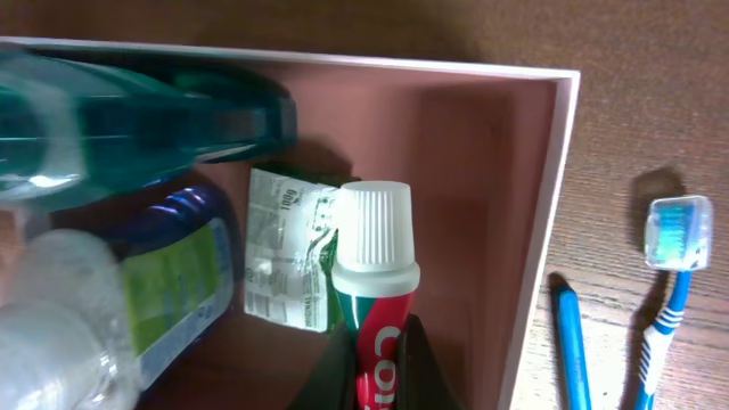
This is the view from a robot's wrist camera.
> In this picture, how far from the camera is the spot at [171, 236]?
17.0 cm from the camera.
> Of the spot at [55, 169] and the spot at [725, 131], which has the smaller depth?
The spot at [55, 169] sits closer.
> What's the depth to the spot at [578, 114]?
Its depth is about 18.7 cm.
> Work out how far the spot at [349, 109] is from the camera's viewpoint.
I'd estimate 20.2 cm.
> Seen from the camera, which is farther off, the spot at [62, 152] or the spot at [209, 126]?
The spot at [209, 126], I'd say.
